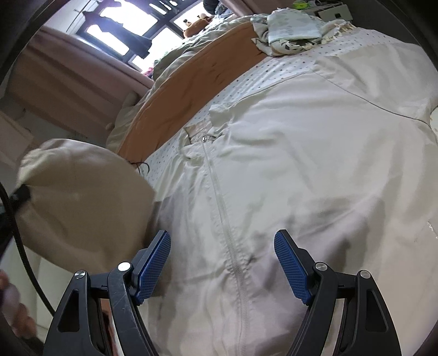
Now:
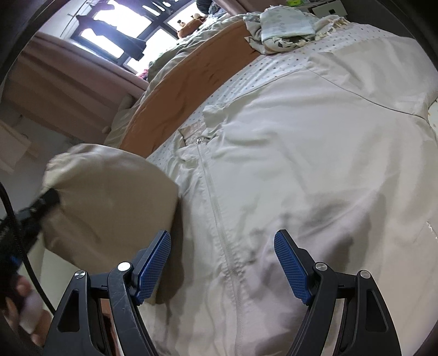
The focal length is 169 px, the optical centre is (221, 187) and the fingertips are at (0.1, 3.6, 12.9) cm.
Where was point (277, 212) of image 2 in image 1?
[283, 210]
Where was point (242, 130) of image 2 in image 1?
[249, 129]
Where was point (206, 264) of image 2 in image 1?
[210, 261]
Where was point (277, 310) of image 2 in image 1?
[278, 310]
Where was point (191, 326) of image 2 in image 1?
[190, 325]
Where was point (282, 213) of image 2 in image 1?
[288, 211]
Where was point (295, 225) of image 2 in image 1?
[301, 223]
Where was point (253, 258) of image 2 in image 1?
[258, 256]
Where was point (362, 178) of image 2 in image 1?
[366, 178]
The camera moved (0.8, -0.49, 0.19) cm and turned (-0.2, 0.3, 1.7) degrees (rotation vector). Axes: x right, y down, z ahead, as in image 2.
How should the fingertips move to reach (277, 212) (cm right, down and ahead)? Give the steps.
In image 1: (283, 210)
Lens distortion: small
Corrected for the turn = (283, 210) rotated by (0.2, -0.3, -1.7) degrees = (283, 208)
Parallax in x = 283 - 277 = 6 px, too small to triangulate
Depth ≈ 19.4 cm
Right of the camera ≈ 6.8 cm
Down from the camera ≈ 3.0 cm
From the fingertips = (right, down, depth) - fingertips = (6.8, 3.0, 19.4) - (0.1, 3.6, 12.9) = (6.7, -0.6, 6.5) cm
Between the fingers? no
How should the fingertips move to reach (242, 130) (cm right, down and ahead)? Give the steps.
In image 1: (249, 129)
Lens distortion: small
Corrected for the turn = (249, 129) rotated by (0.2, -0.3, -1.7) degrees = (246, 128)
Parallax in x = 246 - 242 = 4 px, too small to triangulate
Depth ≈ 31.3 cm
Right of the camera ≈ 4.2 cm
Down from the camera ≈ -11.1 cm
From the fingertips = (right, down, depth) - fingertips = (4.2, -11.1, 31.3) - (0.1, 3.6, 12.9) = (4.1, -14.7, 18.4) cm
Between the fingers? no
